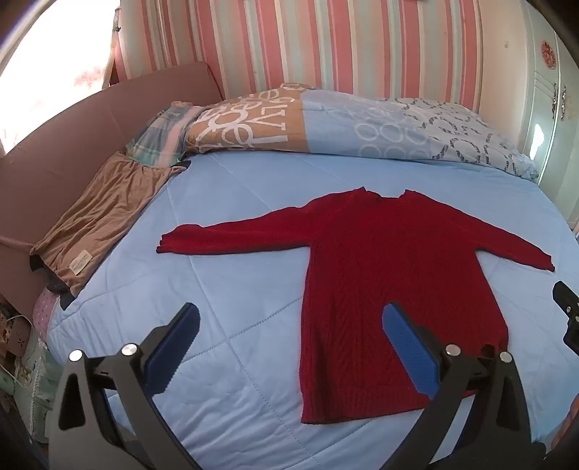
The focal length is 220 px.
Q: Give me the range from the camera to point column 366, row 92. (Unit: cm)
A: Its depth is about 136.4 cm.
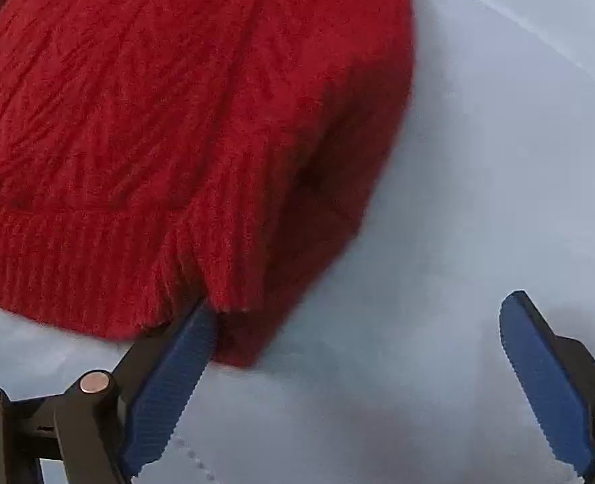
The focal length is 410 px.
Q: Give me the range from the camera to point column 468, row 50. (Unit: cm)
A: Its depth is about 17.3 cm.
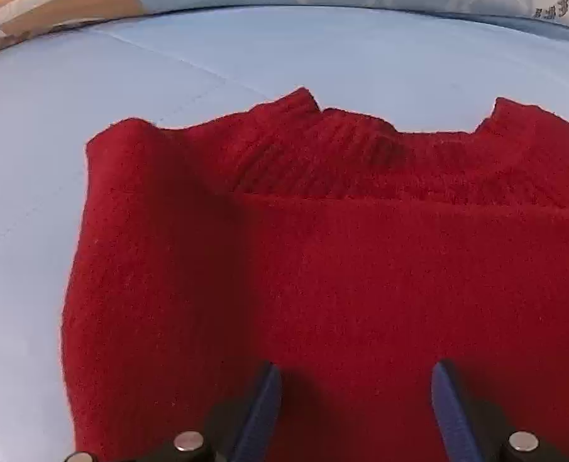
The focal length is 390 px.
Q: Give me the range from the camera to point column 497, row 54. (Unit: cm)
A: Its depth is about 32.6 cm.
